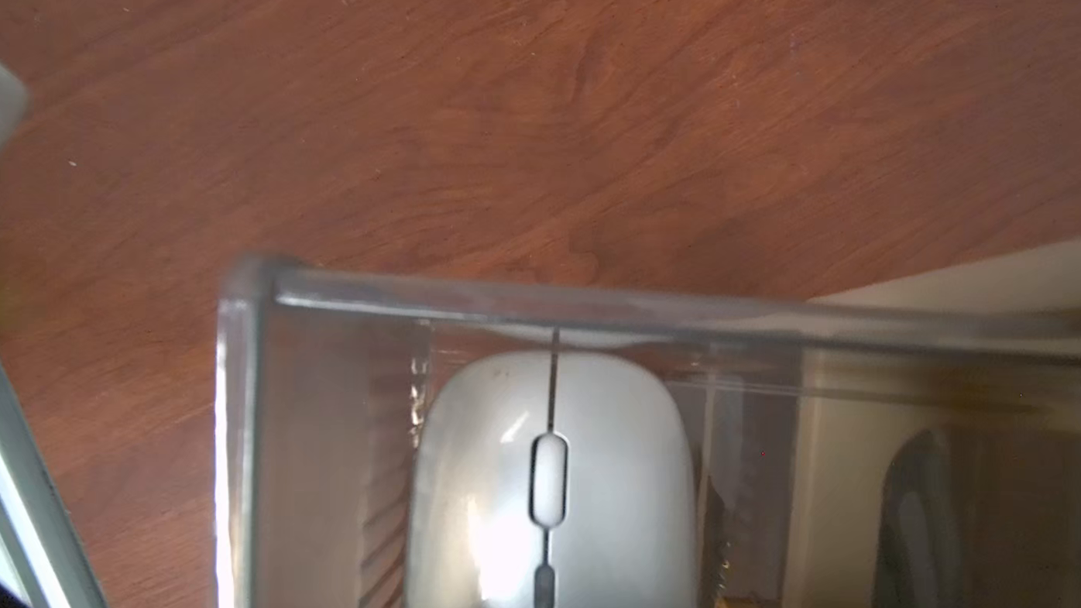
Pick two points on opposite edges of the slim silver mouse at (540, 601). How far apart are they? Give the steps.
Physical size ≈ 5.1 cm
Endpoints: (406, 601), (694, 601)
Size in pixels = 694 - 406 = 288 px
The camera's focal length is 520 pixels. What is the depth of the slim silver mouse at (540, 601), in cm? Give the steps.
Distance = focal length × physical size / size in pixels = 520 × 5.1 / 288 = 9.2 cm
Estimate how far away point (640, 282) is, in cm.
27.5
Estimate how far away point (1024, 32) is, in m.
0.279
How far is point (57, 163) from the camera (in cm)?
25.9
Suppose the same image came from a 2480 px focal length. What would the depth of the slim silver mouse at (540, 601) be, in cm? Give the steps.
Distance = focal length × physical size / size in pixels = 2480 × 5.1 / 288 = 43.9 cm
